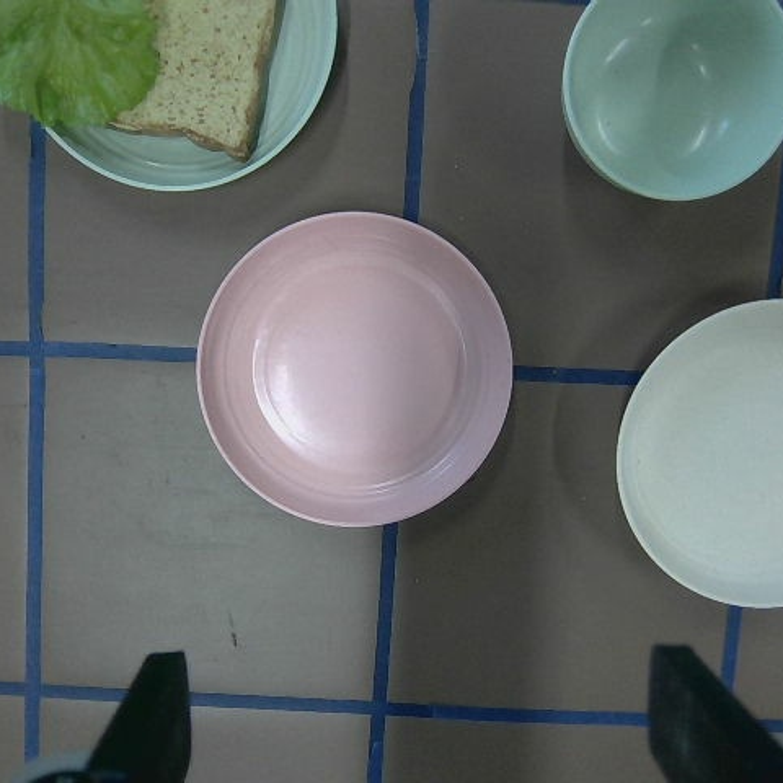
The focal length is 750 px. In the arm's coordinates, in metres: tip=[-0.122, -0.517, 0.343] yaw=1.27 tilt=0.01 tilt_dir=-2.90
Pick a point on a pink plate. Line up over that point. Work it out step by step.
Pink plate: pixel (356, 367)
Spot straight below the gripper: (375, 428)
Error right in the picture: about -0.012 m
Error up in the picture: about 0.040 m
Picture right, in the arm's axes = (cos(yaw), sin(yaw)) = (cos(1.27), sin(1.27)) = (0.296, 0.955)
Picture up, in the arm's axes = (-sin(yaw), cos(yaw)) = (-0.955, 0.296)
Move = error right * picture right + error up * picture up = -0.012 * (0.296, 0.955) + 0.040 * (-0.955, 0.296) = (-0.042, 0.000) m
New position = tip + move = (-0.122, -0.517) + (-0.042, 0.000) = (-0.164, -0.517) m
Length of the move = sqrt((-0.042)^2 + 0.000^2) = 0.042 m
Lined up before the move (within 0.02 m)? 0.042 >= 0.02, so no
